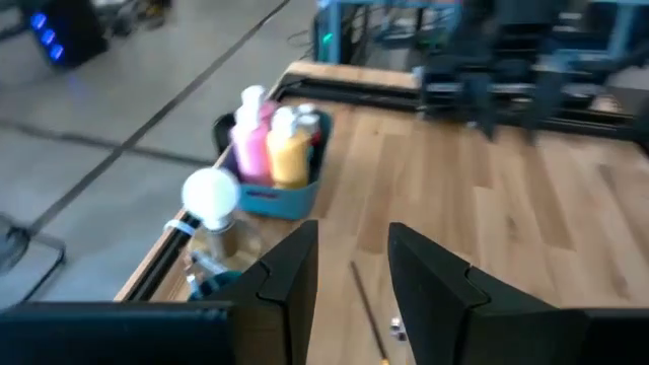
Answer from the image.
Is the cap near column 210, row 188 lost if only the right half of the frame is kept?
yes
In the camera view, is neither 'the gripper is left of the cap near column 210, row 188' nor 'the cap near column 210, row 188 is right of the gripper' false?
no
